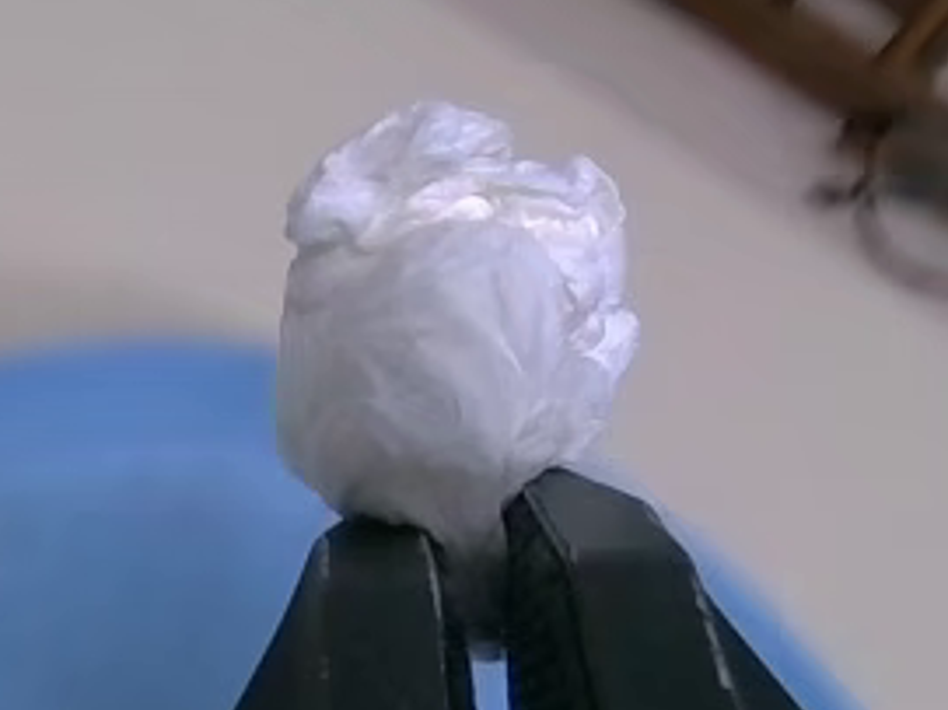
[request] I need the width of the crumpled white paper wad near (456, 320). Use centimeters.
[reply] Just about 2.5 centimeters.
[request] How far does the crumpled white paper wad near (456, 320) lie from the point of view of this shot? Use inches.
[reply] Somewhere near 3.6 inches.
